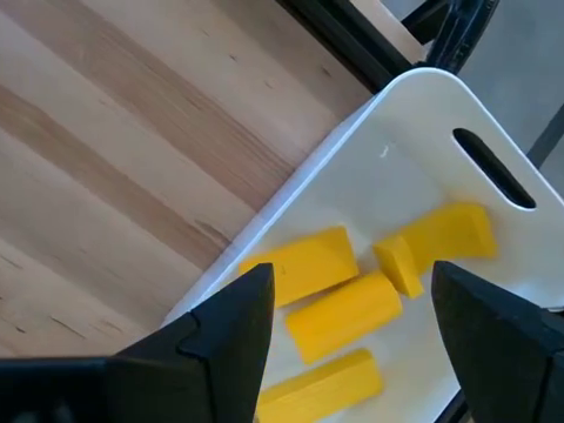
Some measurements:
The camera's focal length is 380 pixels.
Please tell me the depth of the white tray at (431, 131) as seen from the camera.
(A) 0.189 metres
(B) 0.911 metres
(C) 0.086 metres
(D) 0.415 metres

(A)

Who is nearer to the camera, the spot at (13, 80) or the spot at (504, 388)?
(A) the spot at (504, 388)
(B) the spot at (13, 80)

(A)

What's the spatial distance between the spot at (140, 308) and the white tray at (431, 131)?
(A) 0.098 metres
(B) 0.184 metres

(B)

